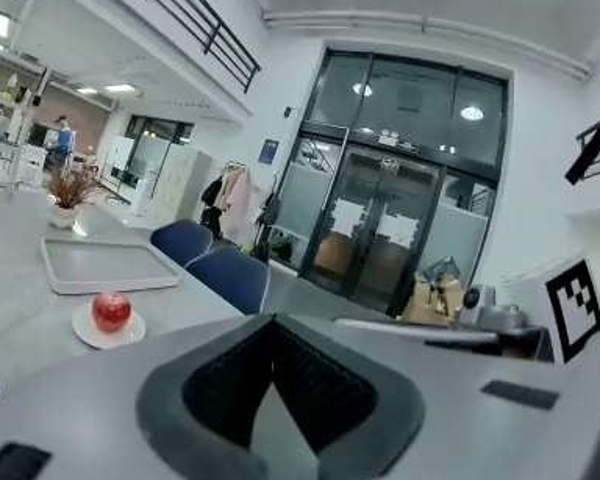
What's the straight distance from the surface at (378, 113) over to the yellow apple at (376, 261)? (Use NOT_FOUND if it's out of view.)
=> NOT_FOUND
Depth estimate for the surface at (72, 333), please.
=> Approx. 0.32 meters
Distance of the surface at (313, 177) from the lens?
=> Approx. 4.02 meters
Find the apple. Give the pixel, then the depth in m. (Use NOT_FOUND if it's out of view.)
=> (111, 310), 0.37 meters
